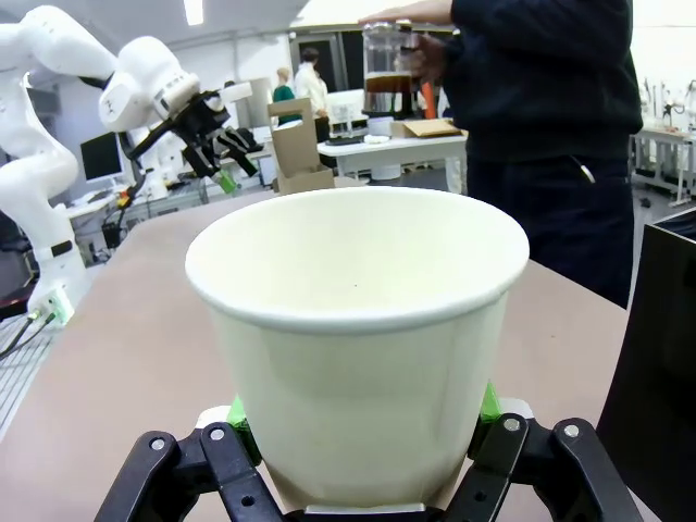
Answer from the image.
Can you tell if the point at [190, 455] is closer to the camera than the point at [516, 500]? Reply YES or NO.
YES
Can you tell if the point at [96, 199] is closer to the camera than the point at [512, 443]? Reply YES or NO.
NO
Can you tell if the point at [47, 311] is closer to the camera than the point at [110, 200]? Reply YES or NO.
YES
Report the depth value at the point at [338, 112].
~485.0 cm
how far is it the point at [110, 200] to the point at [190, 455]
~254.2 cm
